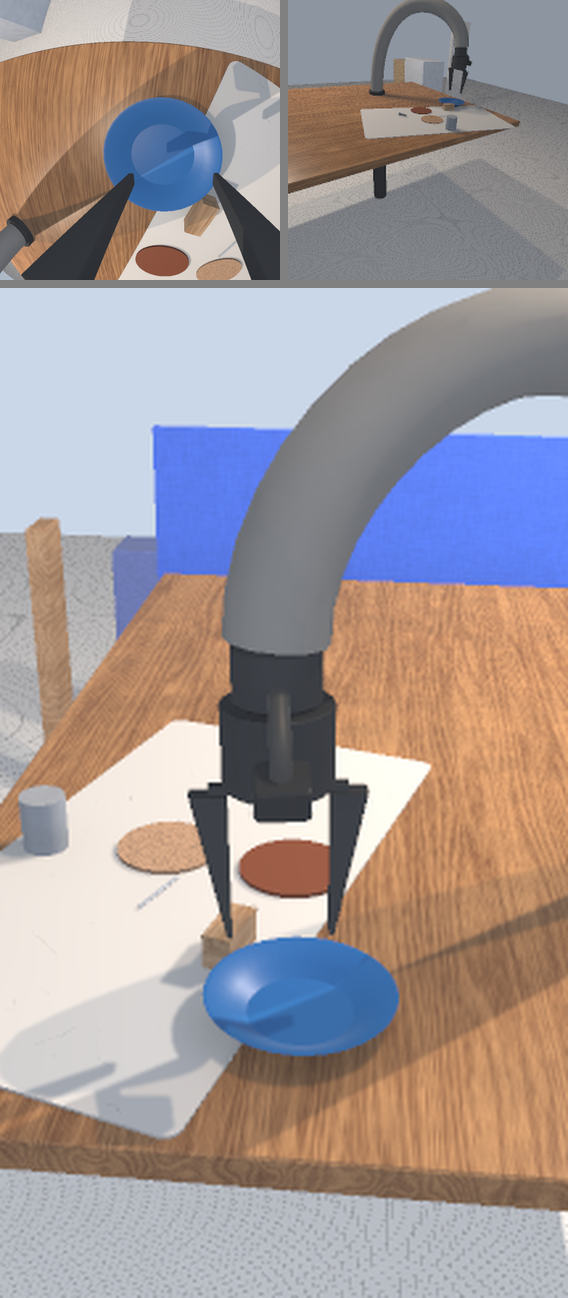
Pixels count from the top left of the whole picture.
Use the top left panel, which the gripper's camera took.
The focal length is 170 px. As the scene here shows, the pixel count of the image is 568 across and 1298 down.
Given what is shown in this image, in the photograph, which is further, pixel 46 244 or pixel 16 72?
pixel 46 244

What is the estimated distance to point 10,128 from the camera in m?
0.267

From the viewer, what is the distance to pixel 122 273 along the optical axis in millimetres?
287

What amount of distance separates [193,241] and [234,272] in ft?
0.478

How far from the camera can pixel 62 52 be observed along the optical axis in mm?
213

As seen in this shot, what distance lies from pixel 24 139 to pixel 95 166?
0.515ft

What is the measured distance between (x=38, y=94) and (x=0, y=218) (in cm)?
43.6

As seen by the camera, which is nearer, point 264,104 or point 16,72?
point 264,104

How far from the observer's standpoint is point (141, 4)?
828 millimetres

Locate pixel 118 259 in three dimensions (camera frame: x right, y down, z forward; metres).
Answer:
(-0.053, 0.237, 0.279)

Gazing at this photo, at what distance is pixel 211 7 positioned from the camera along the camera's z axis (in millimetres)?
739

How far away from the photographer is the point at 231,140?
0.613 feet

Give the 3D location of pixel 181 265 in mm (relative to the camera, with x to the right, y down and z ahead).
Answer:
(67, 233, 244)

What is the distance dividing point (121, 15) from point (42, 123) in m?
0.981

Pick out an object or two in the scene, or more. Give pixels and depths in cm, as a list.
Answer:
- block (201, 215): 18.5 cm
- coaster (161, 261): 24.9 cm
- plate (164, 153): 20.5 cm

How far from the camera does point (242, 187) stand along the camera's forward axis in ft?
0.640

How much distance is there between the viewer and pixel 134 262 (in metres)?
0.269
